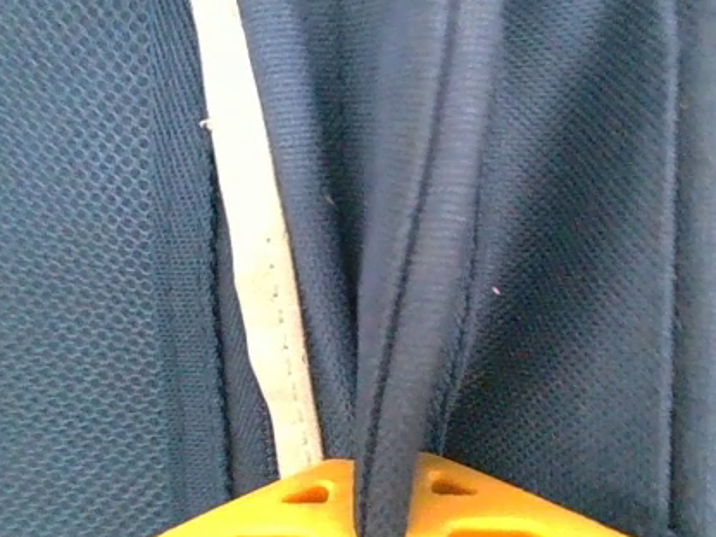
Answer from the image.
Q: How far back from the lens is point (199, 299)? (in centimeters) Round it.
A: 10 cm.
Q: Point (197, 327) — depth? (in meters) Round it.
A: 0.10 m.
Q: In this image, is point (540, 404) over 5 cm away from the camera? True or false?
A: True.
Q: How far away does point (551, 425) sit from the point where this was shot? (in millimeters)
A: 100 mm.
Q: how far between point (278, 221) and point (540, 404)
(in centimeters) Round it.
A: 5 cm.
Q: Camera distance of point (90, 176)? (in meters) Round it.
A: 0.11 m.
